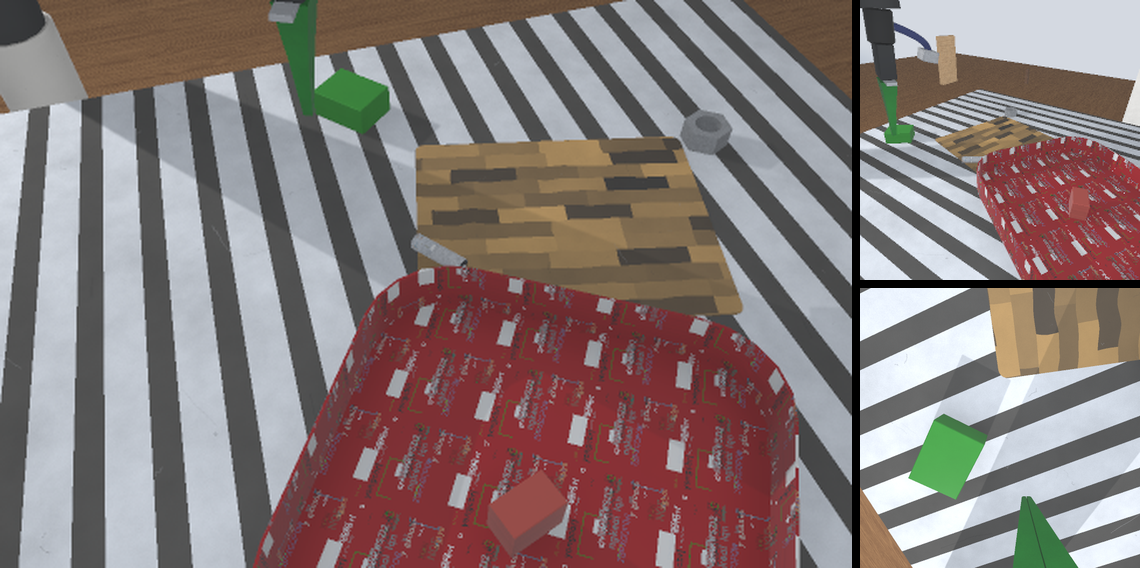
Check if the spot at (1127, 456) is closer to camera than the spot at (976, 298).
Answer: No
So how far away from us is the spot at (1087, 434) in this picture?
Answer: 0.202m
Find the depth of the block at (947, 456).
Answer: 0.181m
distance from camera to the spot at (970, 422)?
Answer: 0.203m
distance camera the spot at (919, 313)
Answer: 0.180m
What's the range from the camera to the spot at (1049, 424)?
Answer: 0.201m
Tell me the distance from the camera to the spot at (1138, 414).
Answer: 0.195m
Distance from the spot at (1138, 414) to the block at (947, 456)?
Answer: 0.183m
